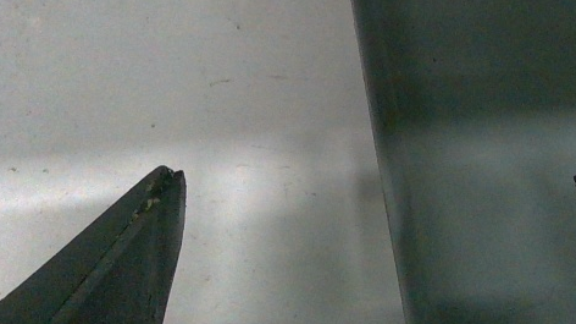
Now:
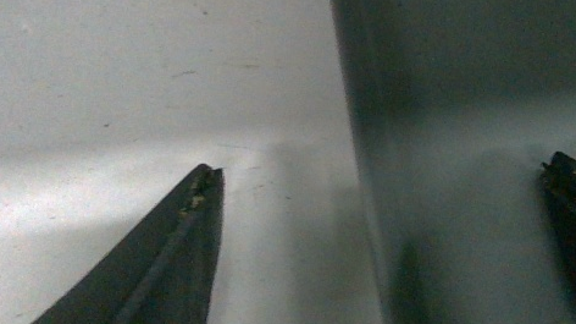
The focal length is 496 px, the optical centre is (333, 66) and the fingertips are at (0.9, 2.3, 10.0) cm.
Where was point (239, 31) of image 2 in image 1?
[271, 45]
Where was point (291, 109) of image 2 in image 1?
[320, 118]
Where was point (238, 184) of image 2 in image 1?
[268, 181]
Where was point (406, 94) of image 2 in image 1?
[422, 100]
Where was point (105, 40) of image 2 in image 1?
[147, 48]
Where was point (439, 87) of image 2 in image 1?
[451, 94]
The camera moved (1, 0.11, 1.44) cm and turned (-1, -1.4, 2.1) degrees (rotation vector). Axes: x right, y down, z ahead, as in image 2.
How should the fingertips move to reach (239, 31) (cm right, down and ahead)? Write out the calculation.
Same point in image 1: (271, 45)
Lens distortion: small
Corrected for the turn = (271, 45) rotated by (1, 1.4, -2.1) degrees = (282, 38)
Shift in x = 282 - 239 = 43 px
Pixels from centre = 282 - 333 = -51 px
Depth = (focal length * move right - pixels from centre * move ahead) / shift = (496 * 1 - (-51) * 1.44) / 43 = (496 - (-73.44)) / 43 = 569.44 / 43 = 13.2 cm
Right of the camera = (x - centre x) * depth / focal length = (239 - 333) * 13.2 / 496 = -2.5 cm
Down from the camera = (y - centre y) * depth / focal length = (31 - 66) * 13.2 / 496 = -0.9 cm
Offset = (right, down, depth) - fingertips = (-2.5, -0.9, 13.2) - (0.9, 2.3, 10.0) = (-3.4, -3.2, 3.2) cm
Between the fingers? no
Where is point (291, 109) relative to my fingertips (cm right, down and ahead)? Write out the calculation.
Same point in image 1: (320, 118)
Lens distortion: small
Corrected for the turn = (320, 118) rotated by (1, 1.4, -2.1) degrees = (334, 109)
Shift in x = 334 - 291 = 43 px
Pixels from centre = 334 - 333 = 1 px
Depth = (focal length * move right - pixels from centre * move ahead) / shift = (496 * 1 - 1 * 1.44) / 43 = (496 - 1.44) / 43 = 494.56 / 43 = 11.5 cm
Right of the camera = (x - centre x) * depth / focal length = (291 - 333) * 11.5 / 496 = -1.0 cm
Down from the camera = (y - centre y) * depth / focal length = (109 - 66) * 11.5 / 496 = 1.0 cm
Offset = (right, down, depth) - fingertips = (-1.0, 1.0, 11.5) - (0.9, 2.3, 10.0) = (-1.9, -1.3, 1.5) cm
Between the fingers? no
